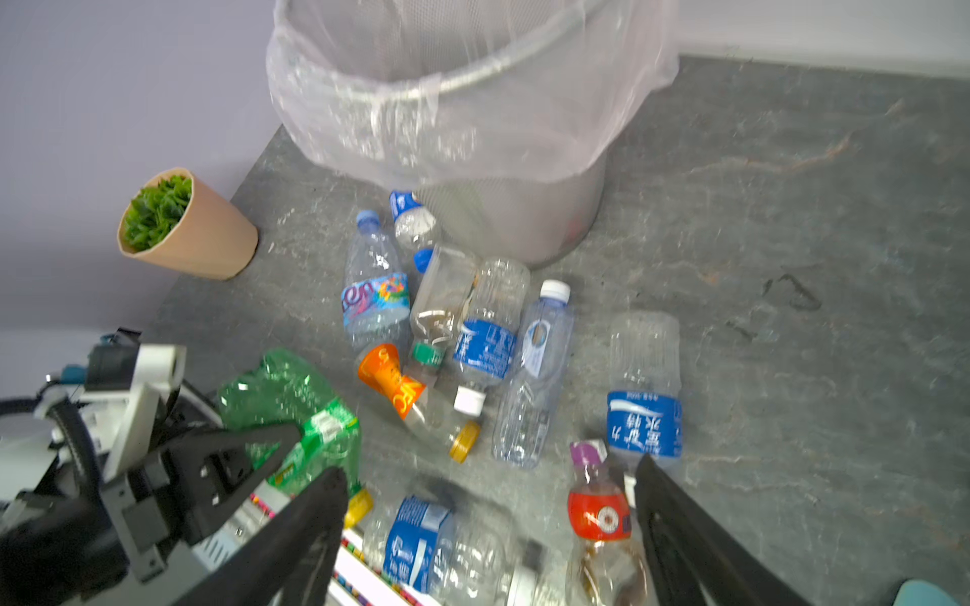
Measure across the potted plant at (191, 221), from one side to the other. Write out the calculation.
Actual size ≈ 12.6 cm
Opposite edges: (178, 270), (202, 182)
Size in the image = √((202 - 178)² + (270 - 182)²) = 91 px
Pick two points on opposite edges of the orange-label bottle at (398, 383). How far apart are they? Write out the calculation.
Actual size ≈ 7.4 cm
Opposite edges: (368, 353), (416, 400)
Size in the image = √((416 - 368)² + (400 - 353)²) = 67 px
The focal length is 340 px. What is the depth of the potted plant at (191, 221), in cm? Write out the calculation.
Distance from the camera = focal length · actual size / size in the image = 340 · 12.6 / 91 = 47.1 cm
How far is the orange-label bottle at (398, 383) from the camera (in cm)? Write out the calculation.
Distance from the camera = focal length · actual size / size in the image = 340 · 7.4 / 67 = 37.6 cm
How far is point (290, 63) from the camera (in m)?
0.216
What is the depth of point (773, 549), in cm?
29.1
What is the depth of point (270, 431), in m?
0.270
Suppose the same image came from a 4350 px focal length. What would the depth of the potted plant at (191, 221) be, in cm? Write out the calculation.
Distance from the camera = focal length · actual size / size in the image = 4350 · 12.6 / 91 = 602.3 cm
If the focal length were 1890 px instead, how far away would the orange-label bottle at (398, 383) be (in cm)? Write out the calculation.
Distance from the camera = focal length · actual size / size in the image = 1890 · 7.4 / 67 = 208.7 cm
